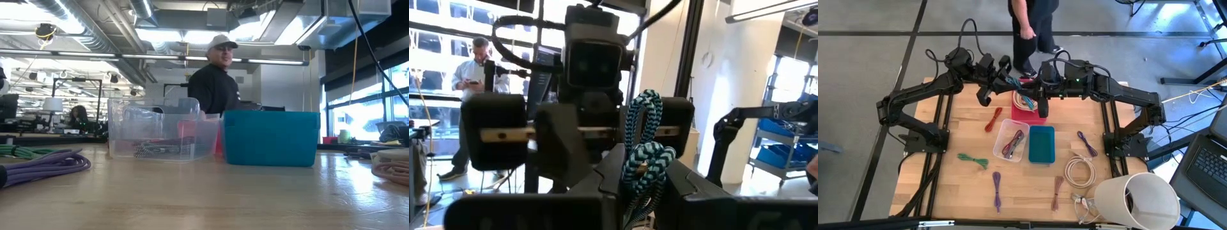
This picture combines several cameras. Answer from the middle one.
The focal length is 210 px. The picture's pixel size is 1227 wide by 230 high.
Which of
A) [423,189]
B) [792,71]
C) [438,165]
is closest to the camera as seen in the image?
[423,189]

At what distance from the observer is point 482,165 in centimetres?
16.1

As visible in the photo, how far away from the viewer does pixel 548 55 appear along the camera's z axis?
105.2 cm

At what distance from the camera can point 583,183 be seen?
0.215 feet

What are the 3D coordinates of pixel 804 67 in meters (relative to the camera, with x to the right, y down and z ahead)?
(3.619, -0.941, 3.923)

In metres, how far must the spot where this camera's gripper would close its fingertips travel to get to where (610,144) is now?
0.08

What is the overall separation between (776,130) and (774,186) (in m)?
0.85

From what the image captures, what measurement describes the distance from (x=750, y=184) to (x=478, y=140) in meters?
3.77

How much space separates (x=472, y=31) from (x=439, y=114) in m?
1.19

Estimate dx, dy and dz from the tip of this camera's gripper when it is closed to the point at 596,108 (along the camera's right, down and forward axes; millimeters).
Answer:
(-28, -27, 79)

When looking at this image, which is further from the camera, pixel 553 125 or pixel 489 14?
pixel 489 14

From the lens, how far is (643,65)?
318.7 cm

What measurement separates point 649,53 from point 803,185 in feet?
10.61

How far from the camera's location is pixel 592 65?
0.596ft

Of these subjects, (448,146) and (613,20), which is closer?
(613,20)

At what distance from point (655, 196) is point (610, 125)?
11.4 centimetres

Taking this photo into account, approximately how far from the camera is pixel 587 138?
0.596 ft

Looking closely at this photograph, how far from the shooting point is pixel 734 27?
2.87 meters

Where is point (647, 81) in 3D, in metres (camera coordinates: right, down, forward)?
(0.501, -0.554, 3.219)

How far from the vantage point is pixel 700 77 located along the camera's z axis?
3171 millimetres

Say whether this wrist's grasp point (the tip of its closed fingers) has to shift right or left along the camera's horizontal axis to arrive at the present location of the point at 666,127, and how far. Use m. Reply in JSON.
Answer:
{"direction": "right", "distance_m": 0.038}

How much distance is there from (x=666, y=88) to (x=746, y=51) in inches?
46.95

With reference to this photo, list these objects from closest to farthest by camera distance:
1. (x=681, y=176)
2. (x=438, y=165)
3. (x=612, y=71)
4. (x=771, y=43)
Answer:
1. (x=681, y=176)
2. (x=612, y=71)
3. (x=438, y=165)
4. (x=771, y=43)

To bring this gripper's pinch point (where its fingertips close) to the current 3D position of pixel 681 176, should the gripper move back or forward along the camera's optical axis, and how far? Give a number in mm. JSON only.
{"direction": "back", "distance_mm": 40}

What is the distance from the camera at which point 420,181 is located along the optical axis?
182.0 cm

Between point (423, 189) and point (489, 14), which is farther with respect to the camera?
point (489, 14)

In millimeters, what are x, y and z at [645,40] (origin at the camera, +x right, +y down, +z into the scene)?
(459, -1157, 3120)
